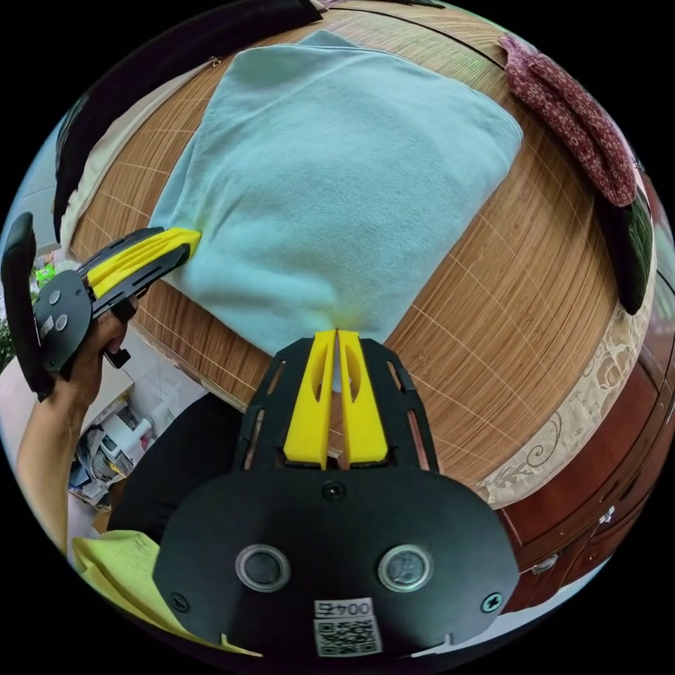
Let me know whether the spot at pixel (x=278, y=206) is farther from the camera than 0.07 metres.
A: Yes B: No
A
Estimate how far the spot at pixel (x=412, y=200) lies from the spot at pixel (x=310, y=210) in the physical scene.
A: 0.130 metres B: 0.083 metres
B
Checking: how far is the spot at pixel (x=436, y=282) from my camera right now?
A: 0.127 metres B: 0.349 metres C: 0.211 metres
C
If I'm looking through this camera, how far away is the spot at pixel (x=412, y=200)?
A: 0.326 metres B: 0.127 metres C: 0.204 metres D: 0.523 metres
B
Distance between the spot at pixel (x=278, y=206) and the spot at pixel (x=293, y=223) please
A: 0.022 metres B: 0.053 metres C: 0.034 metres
A
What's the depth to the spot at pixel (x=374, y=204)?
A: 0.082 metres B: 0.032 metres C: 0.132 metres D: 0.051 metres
C
